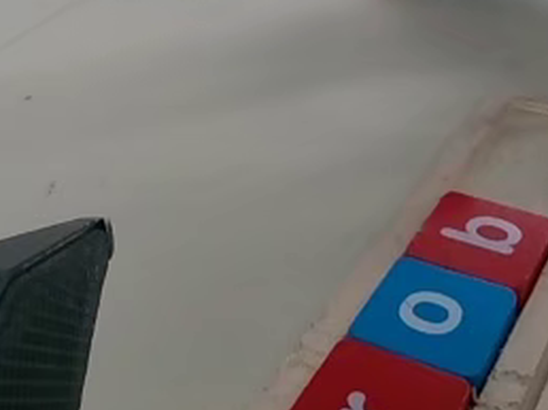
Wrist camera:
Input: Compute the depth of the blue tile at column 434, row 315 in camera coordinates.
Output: Approximately 186mm
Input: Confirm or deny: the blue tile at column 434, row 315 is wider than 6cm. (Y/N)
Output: N
